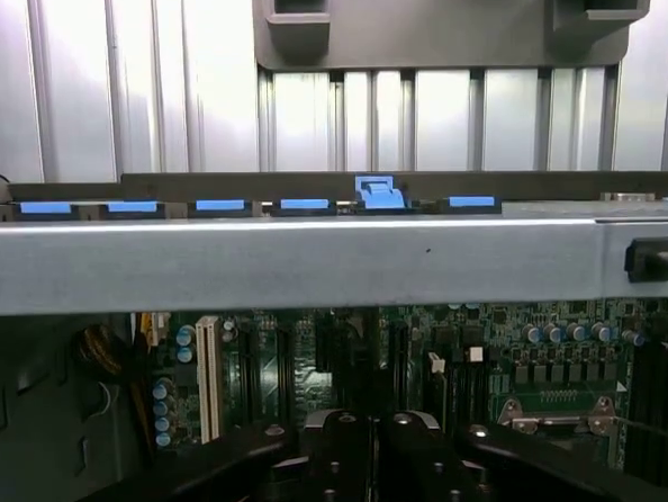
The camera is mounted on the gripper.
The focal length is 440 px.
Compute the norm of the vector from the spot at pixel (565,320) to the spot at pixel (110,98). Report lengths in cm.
~28.4 cm

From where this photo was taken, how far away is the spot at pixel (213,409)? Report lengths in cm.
~23.7 cm

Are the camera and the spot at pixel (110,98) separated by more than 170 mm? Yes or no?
yes

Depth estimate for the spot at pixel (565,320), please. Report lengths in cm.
~25.0 cm

